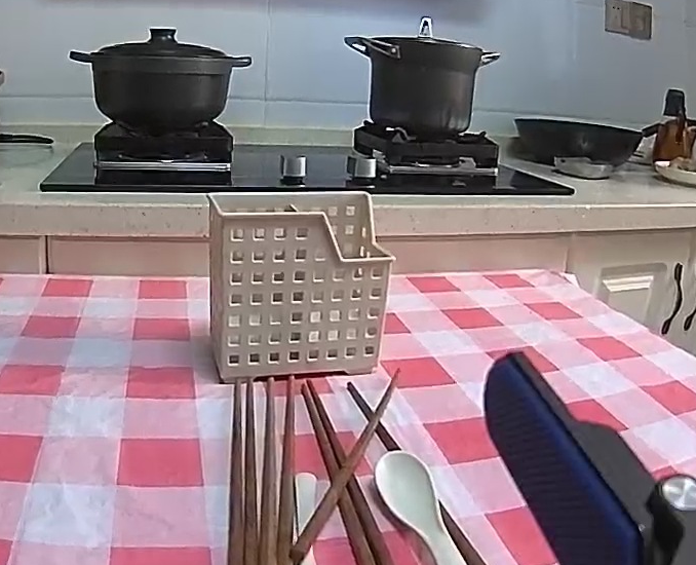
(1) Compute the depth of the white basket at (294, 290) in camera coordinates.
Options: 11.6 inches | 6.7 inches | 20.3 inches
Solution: 20.3 inches
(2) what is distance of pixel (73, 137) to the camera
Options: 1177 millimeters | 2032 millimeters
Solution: 1177 millimeters
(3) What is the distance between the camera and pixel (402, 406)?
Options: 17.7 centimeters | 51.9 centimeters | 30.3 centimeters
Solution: 51.9 centimeters
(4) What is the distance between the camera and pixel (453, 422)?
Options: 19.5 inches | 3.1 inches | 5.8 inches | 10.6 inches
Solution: 19.5 inches
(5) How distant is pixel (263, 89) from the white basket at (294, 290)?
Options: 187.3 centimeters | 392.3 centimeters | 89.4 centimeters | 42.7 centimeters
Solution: 89.4 centimeters
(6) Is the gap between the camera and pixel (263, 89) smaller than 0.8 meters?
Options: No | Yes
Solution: No
